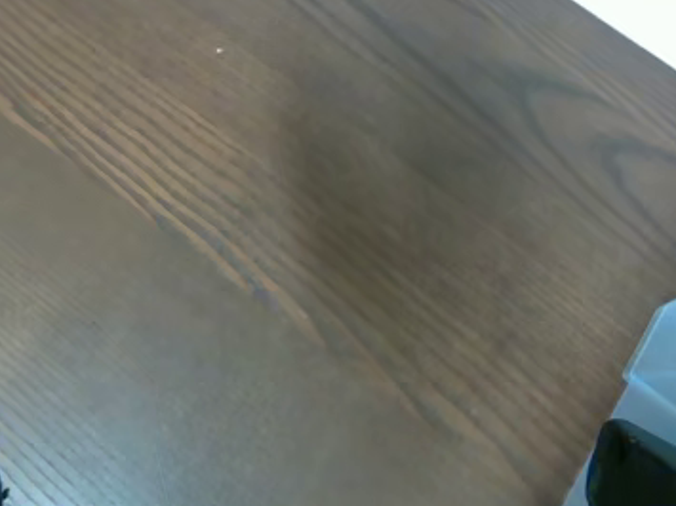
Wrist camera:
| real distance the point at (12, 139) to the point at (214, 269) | 0.160 m. |
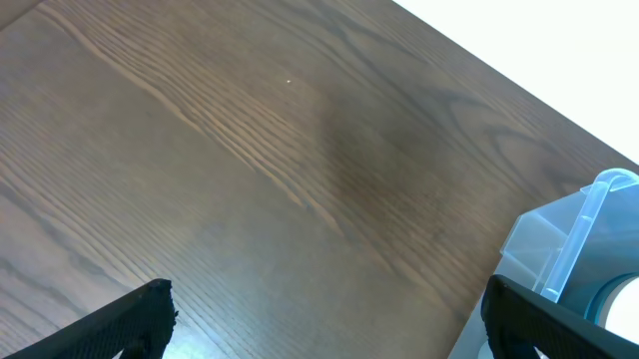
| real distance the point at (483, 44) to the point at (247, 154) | 0.385 m. |
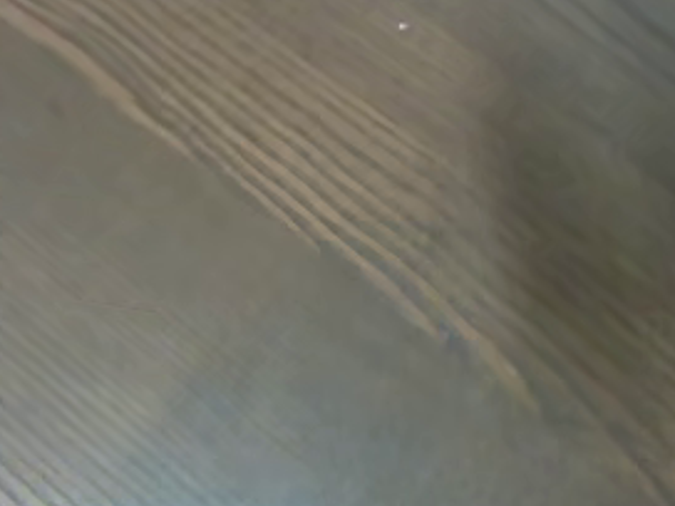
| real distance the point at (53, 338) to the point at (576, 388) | 0.253 m. |
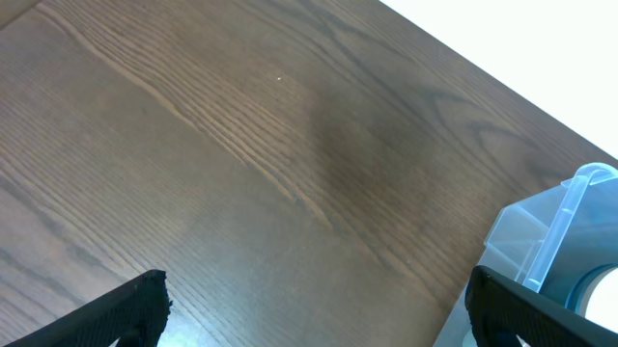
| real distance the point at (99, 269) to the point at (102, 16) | 0.347 m. |
